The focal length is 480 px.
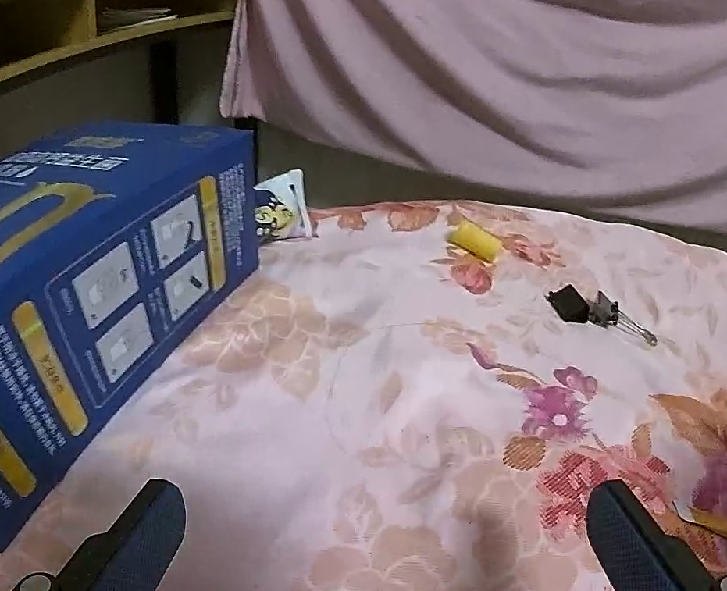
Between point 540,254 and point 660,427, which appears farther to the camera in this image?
point 540,254

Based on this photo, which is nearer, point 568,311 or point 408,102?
point 568,311

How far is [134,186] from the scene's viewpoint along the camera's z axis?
15.2 centimetres

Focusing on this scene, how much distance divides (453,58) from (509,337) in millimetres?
885

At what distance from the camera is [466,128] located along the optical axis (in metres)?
0.988

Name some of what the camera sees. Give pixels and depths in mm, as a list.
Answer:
- blue box (51, 322): 122 mm

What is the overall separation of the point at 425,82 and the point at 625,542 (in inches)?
40.34

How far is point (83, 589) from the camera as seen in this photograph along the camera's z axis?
58mm

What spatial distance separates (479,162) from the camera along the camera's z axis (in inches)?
39.98

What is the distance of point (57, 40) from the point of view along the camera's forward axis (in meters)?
0.626

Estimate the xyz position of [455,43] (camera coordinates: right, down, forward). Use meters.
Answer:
(0.188, -0.539, 0.905)

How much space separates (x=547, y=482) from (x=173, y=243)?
6.24 inches

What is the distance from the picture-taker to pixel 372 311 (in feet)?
0.692

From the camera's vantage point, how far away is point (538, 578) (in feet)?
0.378

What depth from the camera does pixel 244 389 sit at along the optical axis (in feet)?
0.568

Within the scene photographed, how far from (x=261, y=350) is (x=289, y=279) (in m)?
0.050

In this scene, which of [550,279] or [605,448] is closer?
[605,448]

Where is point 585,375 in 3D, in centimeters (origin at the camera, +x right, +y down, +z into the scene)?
(9.8, 3.4, 19.4)
